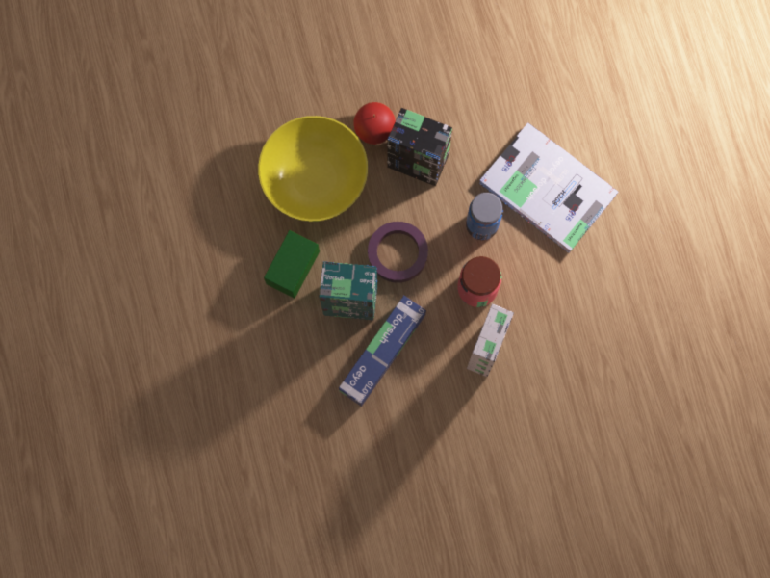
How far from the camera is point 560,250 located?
2.477 metres

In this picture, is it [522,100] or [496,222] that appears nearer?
[496,222]

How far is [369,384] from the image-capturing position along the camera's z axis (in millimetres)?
2385

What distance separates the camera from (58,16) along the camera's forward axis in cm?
257.7

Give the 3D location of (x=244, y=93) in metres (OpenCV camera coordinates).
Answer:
(-0.262, -0.364, 2.543)

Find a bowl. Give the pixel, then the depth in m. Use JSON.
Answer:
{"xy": [313, 168], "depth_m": 2.508}

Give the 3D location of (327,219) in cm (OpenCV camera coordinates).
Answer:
(-10.3, -12.5, 243.7)

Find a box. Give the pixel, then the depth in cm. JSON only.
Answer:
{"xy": [490, 340], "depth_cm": 227.0}

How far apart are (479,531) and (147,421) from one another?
617 mm

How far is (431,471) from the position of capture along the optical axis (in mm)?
2393

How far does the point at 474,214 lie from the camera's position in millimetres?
2370

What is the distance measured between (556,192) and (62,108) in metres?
0.932

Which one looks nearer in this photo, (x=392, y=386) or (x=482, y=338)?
(x=482, y=338)

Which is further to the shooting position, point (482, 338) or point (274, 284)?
point (274, 284)

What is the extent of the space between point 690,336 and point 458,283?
1.409 ft

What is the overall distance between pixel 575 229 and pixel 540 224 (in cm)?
6.3

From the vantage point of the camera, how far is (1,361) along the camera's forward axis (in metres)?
2.437

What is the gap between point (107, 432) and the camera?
2.409m

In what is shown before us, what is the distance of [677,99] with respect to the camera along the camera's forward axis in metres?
2.538
